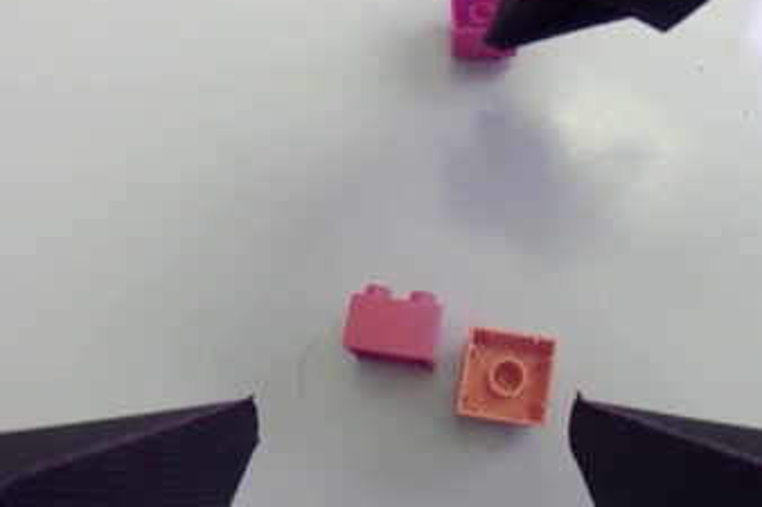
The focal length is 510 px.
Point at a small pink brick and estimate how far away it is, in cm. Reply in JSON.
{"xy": [474, 1], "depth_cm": 22.6}
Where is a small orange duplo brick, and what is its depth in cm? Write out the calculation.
Pixel: (506, 384)
Edges: (463, 370), (552, 383)
Size in pixels = sqrt((552 - 463)^2 + (383 - 370)^2) = 90 px
True size ≈ 3.3 cm
Depth = focal length * true size / size in pixels = 510 * 3.3 / 90 = 18.7 cm
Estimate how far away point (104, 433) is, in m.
0.068
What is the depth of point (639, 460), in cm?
7.6
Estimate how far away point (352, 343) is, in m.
0.170
